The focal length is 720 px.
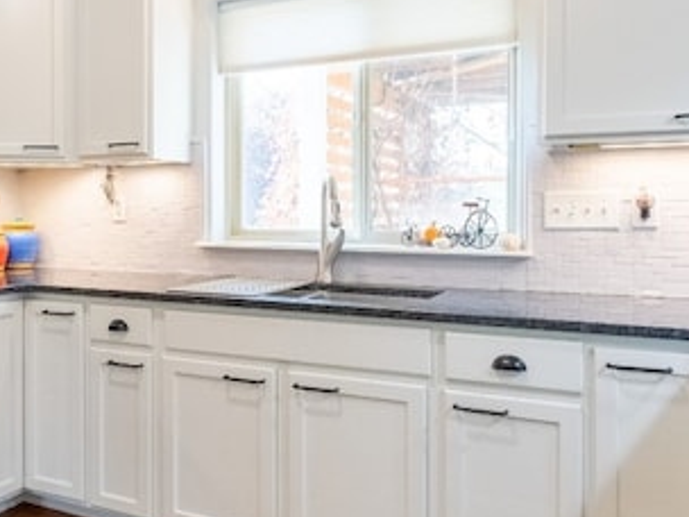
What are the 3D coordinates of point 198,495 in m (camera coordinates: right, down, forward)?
(-0.51, 0.81, 2.47)

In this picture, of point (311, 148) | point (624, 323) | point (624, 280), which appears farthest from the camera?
point (311, 148)

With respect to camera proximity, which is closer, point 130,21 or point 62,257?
point 130,21

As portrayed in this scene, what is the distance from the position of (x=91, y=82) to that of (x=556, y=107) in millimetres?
1773

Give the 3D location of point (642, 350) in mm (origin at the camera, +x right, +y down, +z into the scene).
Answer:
(734, 228, 2007)

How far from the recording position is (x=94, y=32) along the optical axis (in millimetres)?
2834

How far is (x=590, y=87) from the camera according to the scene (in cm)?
226

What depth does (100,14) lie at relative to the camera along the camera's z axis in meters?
2.82

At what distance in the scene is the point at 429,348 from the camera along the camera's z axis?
7.13 ft

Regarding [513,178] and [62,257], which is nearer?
[513,178]

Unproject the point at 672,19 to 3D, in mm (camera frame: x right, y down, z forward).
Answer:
(888, -668, 2178)

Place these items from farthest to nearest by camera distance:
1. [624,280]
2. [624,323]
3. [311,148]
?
[311,148] → [624,280] → [624,323]

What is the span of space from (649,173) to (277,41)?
1439mm

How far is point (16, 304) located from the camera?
8.66 ft

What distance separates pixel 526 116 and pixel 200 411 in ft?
4.95

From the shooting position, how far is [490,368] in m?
2.12

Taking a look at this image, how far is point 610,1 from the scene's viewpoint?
222 centimetres

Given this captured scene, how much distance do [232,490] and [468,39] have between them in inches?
70.3

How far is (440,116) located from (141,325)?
1.38 metres

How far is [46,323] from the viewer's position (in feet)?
8.67

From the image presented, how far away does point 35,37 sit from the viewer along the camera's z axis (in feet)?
9.28

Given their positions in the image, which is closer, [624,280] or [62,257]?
[624,280]

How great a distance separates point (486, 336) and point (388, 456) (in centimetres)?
47
